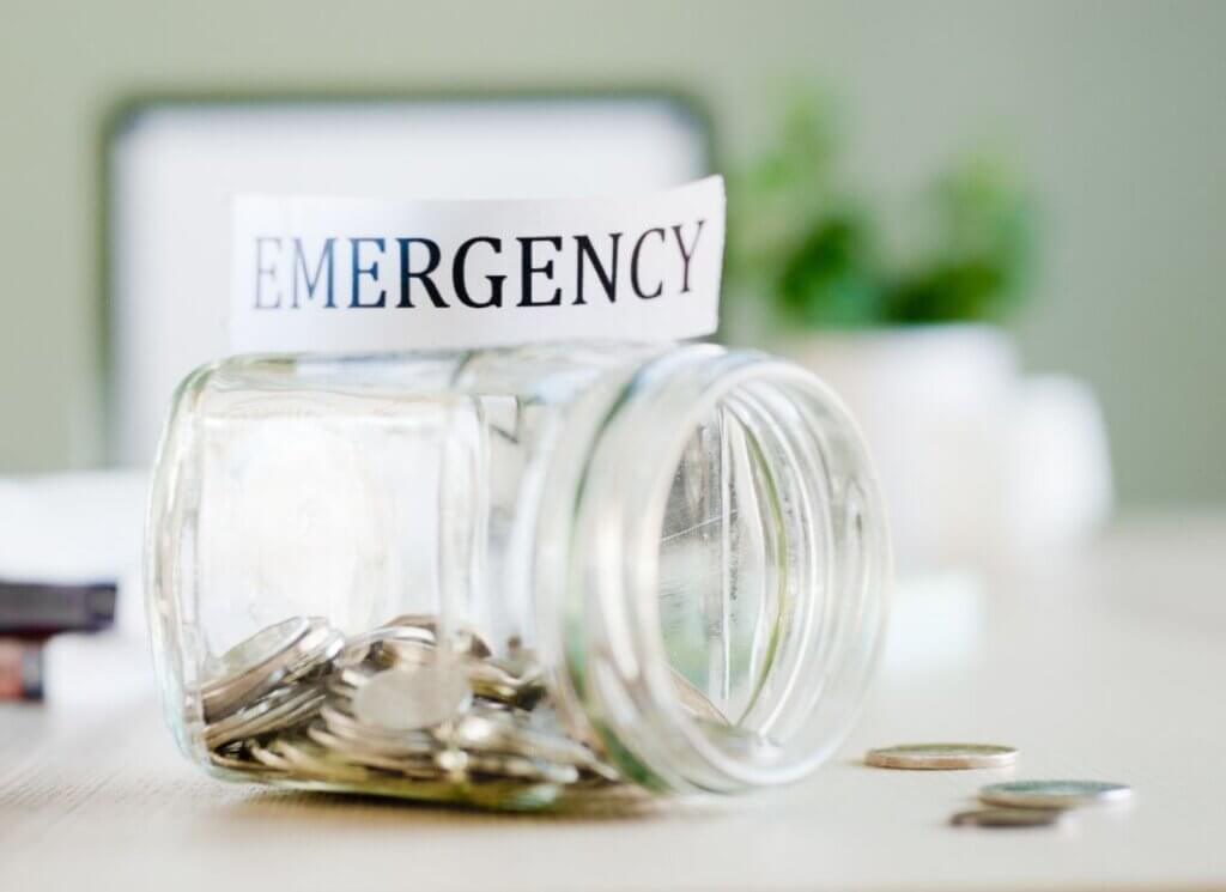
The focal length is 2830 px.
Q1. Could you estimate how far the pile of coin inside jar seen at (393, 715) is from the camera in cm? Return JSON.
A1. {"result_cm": 41.6}

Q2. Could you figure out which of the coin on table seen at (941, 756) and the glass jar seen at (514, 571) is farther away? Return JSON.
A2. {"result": "coin on table"}

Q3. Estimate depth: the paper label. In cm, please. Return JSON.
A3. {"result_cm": 45.7}

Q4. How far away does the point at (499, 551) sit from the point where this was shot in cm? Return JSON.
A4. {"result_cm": 41.0}

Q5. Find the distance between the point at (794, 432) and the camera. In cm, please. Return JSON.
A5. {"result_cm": 45.4}

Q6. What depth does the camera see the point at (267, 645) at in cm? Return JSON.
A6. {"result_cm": 43.1}

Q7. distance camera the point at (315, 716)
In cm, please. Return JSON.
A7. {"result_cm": 42.8}

